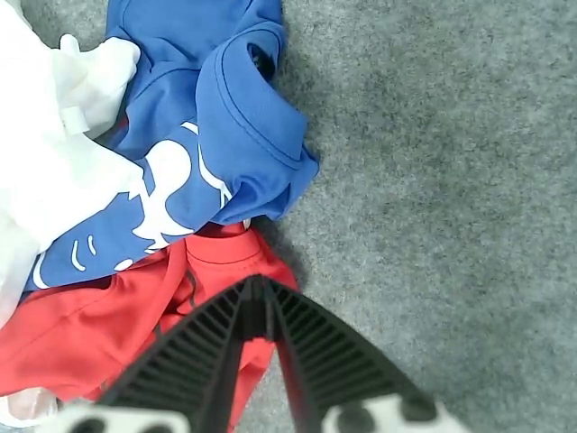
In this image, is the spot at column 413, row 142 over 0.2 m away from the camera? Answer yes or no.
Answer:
Yes
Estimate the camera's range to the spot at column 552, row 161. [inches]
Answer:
10 in
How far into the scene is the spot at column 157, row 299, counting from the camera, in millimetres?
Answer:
239 mm
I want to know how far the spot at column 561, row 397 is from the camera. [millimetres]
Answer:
254 mm
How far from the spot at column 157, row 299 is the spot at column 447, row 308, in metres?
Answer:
0.18 m
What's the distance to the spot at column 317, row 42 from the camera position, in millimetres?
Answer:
261 mm
